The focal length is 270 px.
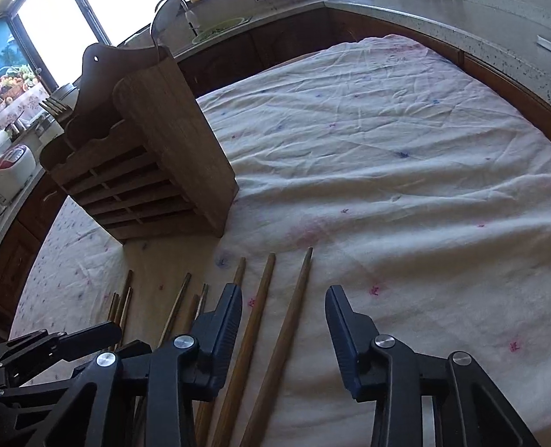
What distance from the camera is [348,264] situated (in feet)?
0.512

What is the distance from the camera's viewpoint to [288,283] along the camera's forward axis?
0.538 feet

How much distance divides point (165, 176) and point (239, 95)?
29.1 cm

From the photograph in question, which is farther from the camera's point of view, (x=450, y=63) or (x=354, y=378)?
(x=450, y=63)

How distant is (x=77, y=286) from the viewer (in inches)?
9.84

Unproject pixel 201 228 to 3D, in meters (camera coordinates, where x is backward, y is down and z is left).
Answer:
(-0.210, 0.004, 0.059)

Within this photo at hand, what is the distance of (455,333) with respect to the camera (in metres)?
0.106

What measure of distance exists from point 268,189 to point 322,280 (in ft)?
0.326

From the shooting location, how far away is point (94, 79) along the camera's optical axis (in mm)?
171

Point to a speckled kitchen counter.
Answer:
(472, 23)

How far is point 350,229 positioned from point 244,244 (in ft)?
0.254

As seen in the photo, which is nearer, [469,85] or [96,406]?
[96,406]

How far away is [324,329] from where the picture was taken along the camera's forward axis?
5.40 inches

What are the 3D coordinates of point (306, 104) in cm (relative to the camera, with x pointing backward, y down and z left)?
(-30.2, -14.4, -3.7)

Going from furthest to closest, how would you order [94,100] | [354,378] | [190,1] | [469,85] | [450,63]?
1. [190,1]
2. [450,63]
3. [469,85]
4. [94,100]
5. [354,378]

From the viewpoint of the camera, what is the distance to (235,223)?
0.706ft

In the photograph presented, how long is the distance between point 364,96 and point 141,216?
0.868 ft

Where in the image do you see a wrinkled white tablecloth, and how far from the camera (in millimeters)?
(407, 167), 185 millimeters

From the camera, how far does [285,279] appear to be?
166 mm
